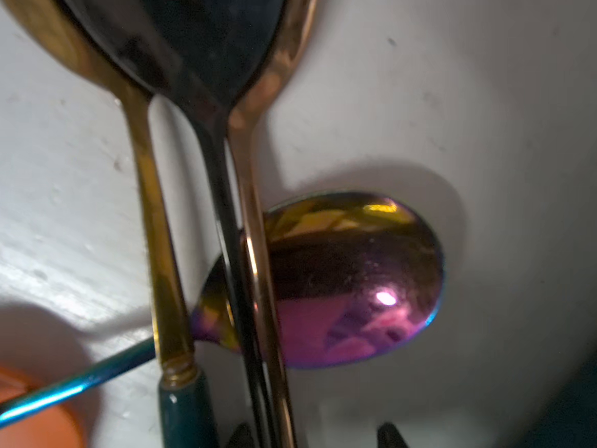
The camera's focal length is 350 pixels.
> depth check: the spot at (582, 367) vs the spot at (191, 328), which is farther
Reply in plain English.
The spot at (582, 367).
> I'd like the distance from the camera to the spot at (433, 431). (Unit: cm) Reply in plain English.
The depth is 10.0 cm.
> Depth reading at the spot at (462, 25), in cm? Reply in plain English.
7.6 cm, roughly.
> The spot at (80, 153) — depth, in cm? Reply in plain English.
It's roughly 7.0 cm from the lens.
